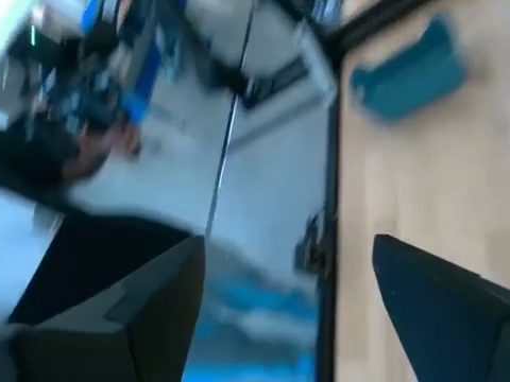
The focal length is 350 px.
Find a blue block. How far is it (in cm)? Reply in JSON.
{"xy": [423, 73], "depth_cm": 43.4}
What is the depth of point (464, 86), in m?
0.448
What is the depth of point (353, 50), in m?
0.652
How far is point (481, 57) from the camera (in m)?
0.446
